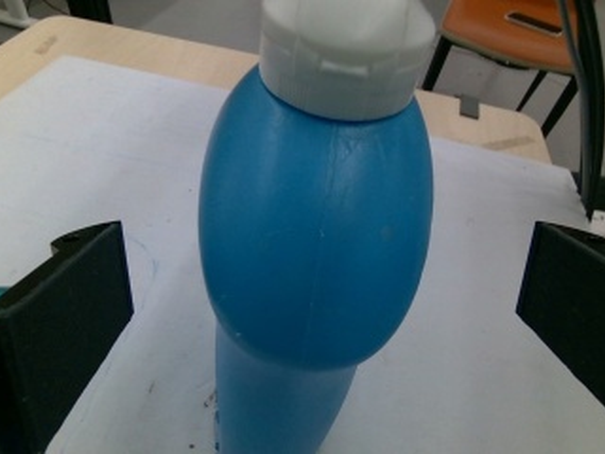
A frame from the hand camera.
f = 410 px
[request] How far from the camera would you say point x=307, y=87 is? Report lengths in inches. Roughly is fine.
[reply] About 3 in.
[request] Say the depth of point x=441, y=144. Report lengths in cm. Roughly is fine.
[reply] About 38 cm.
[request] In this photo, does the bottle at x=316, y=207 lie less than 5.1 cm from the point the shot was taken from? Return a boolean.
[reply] False
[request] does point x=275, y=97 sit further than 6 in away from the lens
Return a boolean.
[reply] False
